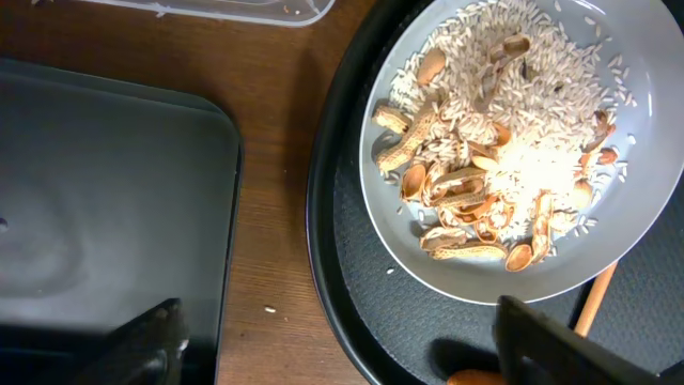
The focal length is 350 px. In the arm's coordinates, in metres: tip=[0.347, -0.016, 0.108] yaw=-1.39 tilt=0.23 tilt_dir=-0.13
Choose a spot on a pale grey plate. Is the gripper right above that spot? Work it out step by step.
Pale grey plate: pixel (637, 20)
Where the gripper would land: (327, 210)
Gap right in the picture ≈ 0.162 m
Gap up in the picture ≈ 0.104 m
Picture right, in the arm's axes = (cos(yaw), sin(yaw)) = (cos(-1.39), sin(-1.39)) = (0.180, -0.984)
Picture up, in the arm's axes = (-sin(yaw), cos(yaw)) = (0.984, 0.180)
Move = gap right × picture right + gap up × picture up = 0.162 × (0.180, -0.984) + 0.104 × (0.984, 0.180) = (0.131, -0.141) m
New position = tip + move = (0.347, -0.016) + (0.131, -0.141) = (0.478, -0.157) m
Length of the move = √(0.131² + (-0.141)²) = 0.192 m
Lined up (within 0.02 m)? 0.192 ≥ 0.02, so no
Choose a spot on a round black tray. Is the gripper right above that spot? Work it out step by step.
Round black tray: pixel (414, 335)
Where the gripper would land: (327, 210)
Gap right in the picture ≈ 0.061 m
Gap up in the picture ≈ -0.095 m
Picture right, in the arm's axes = (cos(yaw), sin(yaw)) = (cos(-1.39), sin(-1.39)) = (0.180, -0.984)
Picture up, in the arm's axes = (-sin(yaw), cos(yaw)) = (0.984, 0.180)
Move = gap right × picture right + gap up × picture up = 0.061 × (0.180, -0.984) + (-0.095) × (0.984, 0.180) = (-0.082, -0.077) m
New position = tip + move = (0.347, -0.016) + (-0.082, -0.077) = (0.265, -0.093) m
Length of the move = √((-0.082)² + (-0.077)²) = 0.112 m
Lined up (within 0.02 m)? 0.112 ≥ 0.02, so no
